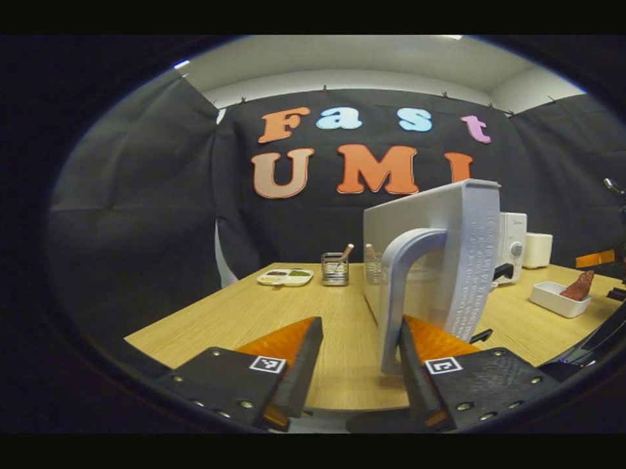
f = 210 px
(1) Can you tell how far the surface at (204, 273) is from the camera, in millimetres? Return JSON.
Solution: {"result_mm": 1041}
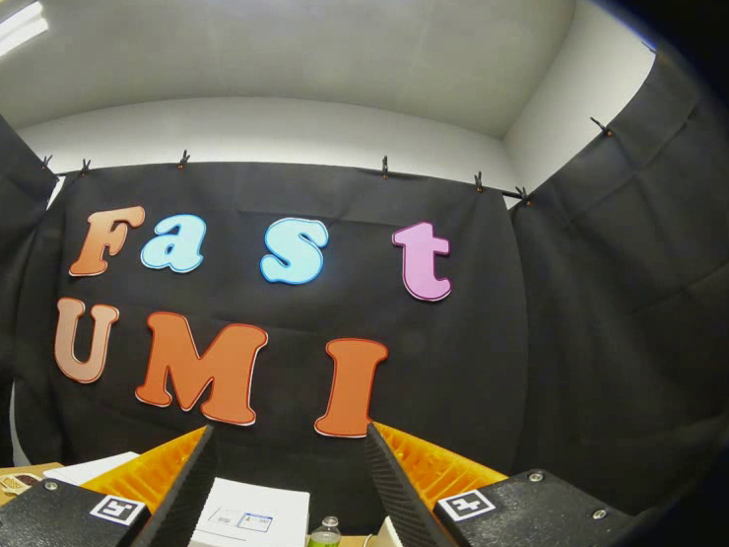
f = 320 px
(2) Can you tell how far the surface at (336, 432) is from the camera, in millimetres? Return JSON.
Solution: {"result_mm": 678}
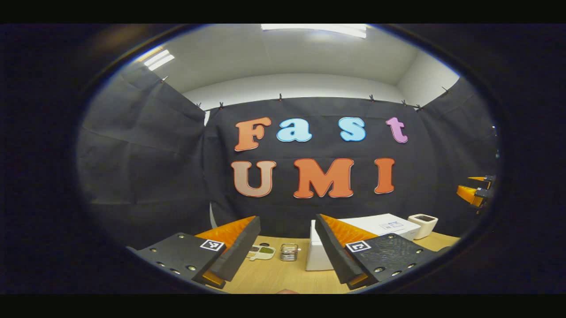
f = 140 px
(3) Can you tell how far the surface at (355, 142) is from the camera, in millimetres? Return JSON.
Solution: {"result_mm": 692}
